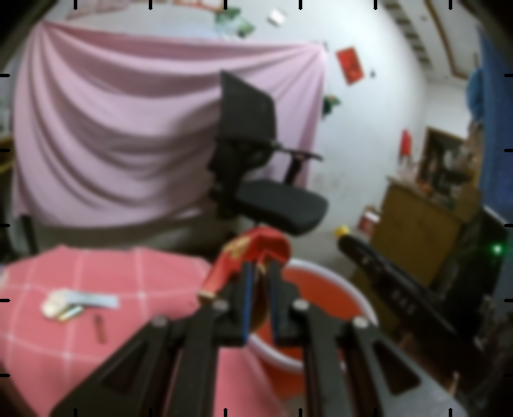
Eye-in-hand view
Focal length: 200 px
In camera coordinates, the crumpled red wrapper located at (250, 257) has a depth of 13 centimeters.
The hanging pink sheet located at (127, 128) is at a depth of 66 centimeters.
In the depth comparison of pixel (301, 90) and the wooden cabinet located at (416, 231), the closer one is the wooden cabinet located at (416, 231).
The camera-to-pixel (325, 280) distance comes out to 41 centimeters.
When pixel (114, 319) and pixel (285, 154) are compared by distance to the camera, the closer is pixel (114, 319).
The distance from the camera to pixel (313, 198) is 90 centimeters.
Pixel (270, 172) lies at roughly 116 centimeters from the camera.
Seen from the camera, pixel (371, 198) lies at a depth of 215 centimeters.
